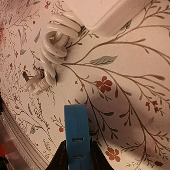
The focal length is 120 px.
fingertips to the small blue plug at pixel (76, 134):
0.025 m
